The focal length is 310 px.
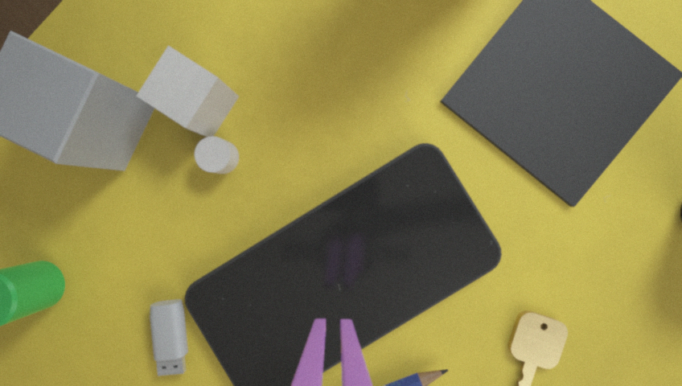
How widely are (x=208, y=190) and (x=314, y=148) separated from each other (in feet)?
0.208

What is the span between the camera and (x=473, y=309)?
0.557 feet

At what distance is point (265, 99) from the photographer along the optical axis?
0.566 feet

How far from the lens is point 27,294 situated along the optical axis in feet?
0.502

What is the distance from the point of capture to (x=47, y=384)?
17.5cm

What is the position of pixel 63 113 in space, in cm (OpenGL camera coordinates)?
(-11.7, 3.4, -13.1)

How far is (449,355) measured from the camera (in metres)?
0.170

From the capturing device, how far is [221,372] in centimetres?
17.3

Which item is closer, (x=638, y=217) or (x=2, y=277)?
(x=2, y=277)

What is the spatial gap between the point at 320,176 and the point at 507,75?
11.4 cm

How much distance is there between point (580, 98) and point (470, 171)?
0.069 m

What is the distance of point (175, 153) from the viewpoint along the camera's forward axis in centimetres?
17.4

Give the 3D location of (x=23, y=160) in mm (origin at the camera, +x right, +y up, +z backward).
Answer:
(-179, 18, -175)

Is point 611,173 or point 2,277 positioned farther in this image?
point 611,173

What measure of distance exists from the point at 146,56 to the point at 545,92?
22.0 cm

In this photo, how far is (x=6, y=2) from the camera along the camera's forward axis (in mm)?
1002
